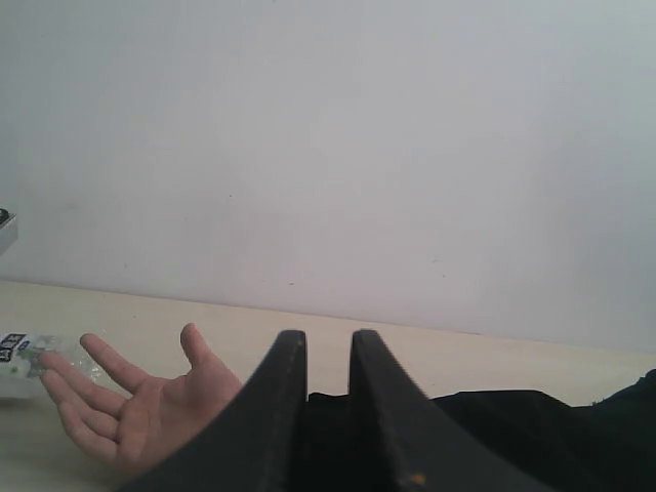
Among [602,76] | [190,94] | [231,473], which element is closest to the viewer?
[231,473]

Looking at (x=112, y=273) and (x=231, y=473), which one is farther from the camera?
(x=112, y=273)

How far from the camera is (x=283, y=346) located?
10.5 centimetres

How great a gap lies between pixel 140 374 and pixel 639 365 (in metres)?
0.618

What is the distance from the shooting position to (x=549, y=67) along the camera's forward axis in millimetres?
605

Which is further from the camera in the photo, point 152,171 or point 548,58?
point 152,171

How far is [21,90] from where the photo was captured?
0.696 meters

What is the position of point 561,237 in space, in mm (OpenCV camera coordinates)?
(305, 14, 661)

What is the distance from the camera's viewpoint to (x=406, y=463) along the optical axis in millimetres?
66

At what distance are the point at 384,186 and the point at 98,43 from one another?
0.417 m

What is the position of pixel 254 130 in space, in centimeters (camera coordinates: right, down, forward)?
(-9.5, -12.8, 67.1)

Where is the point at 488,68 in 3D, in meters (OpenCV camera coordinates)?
(0.195, -0.191, 0.614)

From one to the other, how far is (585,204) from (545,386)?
0.762 feet

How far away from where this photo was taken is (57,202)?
0.737 metres

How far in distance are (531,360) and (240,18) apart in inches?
22.43

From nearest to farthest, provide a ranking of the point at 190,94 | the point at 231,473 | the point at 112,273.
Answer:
the point at 231,473
the point at 190,94
the point at 112,273

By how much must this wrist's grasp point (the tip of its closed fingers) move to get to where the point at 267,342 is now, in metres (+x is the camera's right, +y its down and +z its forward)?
(-0.075, 0.116, 0.525)

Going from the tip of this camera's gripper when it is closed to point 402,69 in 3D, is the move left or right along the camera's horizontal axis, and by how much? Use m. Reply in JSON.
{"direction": "right", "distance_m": 0.094}

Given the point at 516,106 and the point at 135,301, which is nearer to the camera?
the point at 516,106

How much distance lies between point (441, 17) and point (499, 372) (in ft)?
1.419

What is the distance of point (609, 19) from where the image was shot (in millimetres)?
583

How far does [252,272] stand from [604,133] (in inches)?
19.33

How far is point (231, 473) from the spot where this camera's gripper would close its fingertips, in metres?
0.058

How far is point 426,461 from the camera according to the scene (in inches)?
2.64

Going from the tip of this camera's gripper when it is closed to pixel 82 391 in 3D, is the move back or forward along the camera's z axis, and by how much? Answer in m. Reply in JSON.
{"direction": "forward", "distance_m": 0.250}

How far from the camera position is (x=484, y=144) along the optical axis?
25.17 inches

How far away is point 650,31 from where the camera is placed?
58.0cm
